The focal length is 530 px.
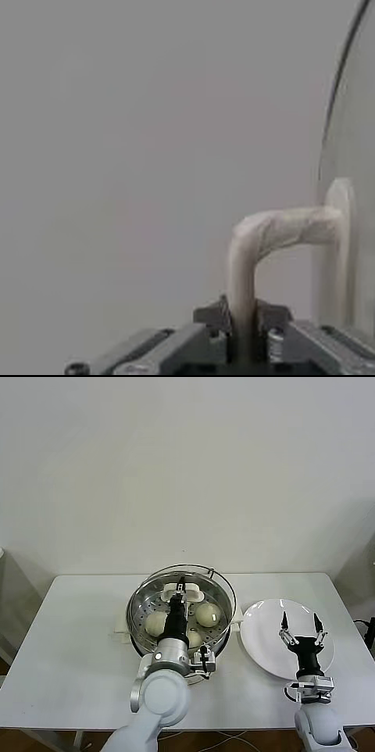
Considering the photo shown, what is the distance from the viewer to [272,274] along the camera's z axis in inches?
20.65

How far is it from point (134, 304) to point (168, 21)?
27.7 centimetres

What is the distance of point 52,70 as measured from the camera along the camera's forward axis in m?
0.51

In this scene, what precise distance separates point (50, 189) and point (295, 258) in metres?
0.25

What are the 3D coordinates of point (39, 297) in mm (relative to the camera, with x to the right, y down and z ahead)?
(-144, 107, 523)

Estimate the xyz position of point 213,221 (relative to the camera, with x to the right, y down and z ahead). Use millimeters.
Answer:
(26, 33, 520)

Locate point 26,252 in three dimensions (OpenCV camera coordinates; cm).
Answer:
(-15.6, 6.3, 52.1)

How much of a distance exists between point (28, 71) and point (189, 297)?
0.880ft

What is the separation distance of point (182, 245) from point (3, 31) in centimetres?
26.8

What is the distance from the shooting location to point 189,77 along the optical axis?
51.5 cm

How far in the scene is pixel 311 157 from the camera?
20.37 inches

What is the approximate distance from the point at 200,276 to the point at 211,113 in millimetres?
159

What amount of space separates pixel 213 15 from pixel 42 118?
19.2 cm

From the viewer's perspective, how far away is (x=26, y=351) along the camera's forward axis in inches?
20.65

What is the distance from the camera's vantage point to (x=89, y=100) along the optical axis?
20.29 inches

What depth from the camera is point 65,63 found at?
1.687 ft

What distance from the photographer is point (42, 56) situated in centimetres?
51.4

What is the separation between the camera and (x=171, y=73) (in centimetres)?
51.4
